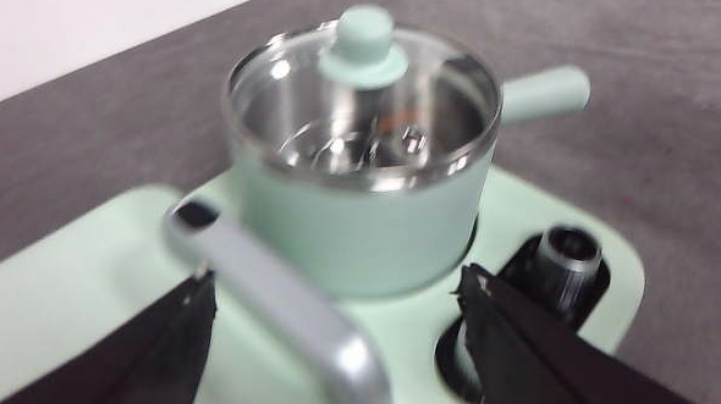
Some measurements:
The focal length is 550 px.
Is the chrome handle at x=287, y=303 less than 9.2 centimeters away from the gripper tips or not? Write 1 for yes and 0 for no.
0

